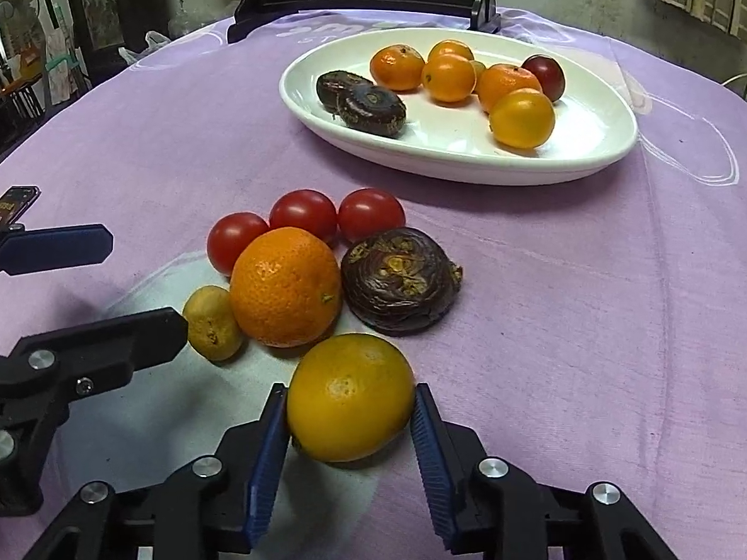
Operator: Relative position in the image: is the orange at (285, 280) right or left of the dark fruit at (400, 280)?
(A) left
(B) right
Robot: A
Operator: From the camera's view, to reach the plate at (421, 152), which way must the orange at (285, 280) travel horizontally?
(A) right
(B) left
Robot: A
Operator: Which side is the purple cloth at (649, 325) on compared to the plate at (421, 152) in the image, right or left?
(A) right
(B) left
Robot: A
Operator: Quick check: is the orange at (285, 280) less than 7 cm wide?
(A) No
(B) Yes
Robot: B
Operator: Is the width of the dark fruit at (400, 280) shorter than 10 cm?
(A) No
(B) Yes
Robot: B
